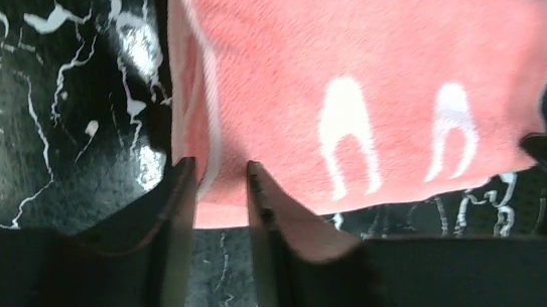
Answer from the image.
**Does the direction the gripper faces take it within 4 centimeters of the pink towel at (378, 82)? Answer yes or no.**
No

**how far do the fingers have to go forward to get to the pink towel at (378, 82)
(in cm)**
6.1 centimeters.

